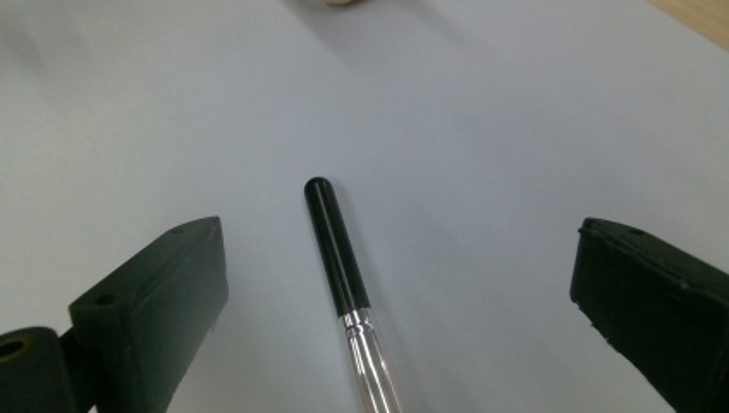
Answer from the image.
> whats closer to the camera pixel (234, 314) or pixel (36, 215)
pixel (234, 314)
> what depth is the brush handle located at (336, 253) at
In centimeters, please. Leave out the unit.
18.7
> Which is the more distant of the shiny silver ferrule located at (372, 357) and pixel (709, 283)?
shiny silver ferrule located at (372, 357)
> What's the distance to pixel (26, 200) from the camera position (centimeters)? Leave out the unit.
23.3
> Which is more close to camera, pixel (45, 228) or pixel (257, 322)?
pixel (257, 322)
